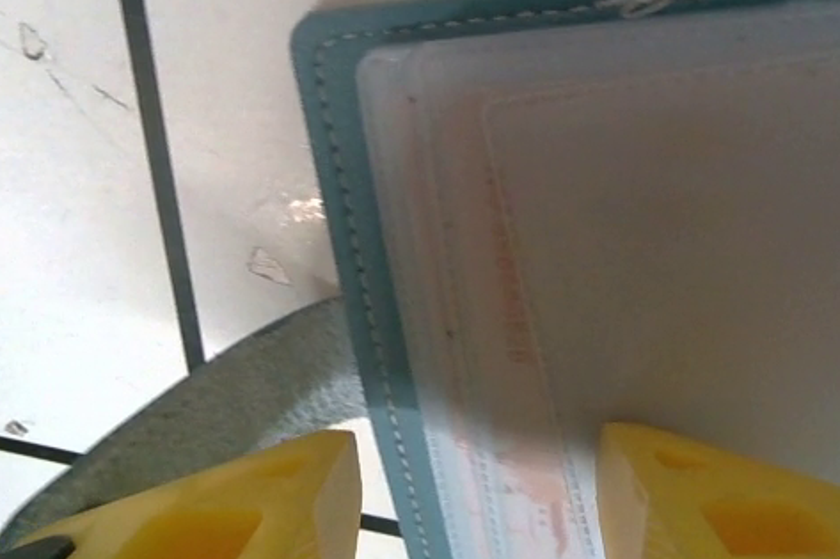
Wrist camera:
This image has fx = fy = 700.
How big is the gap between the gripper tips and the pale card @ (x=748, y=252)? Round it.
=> 2in
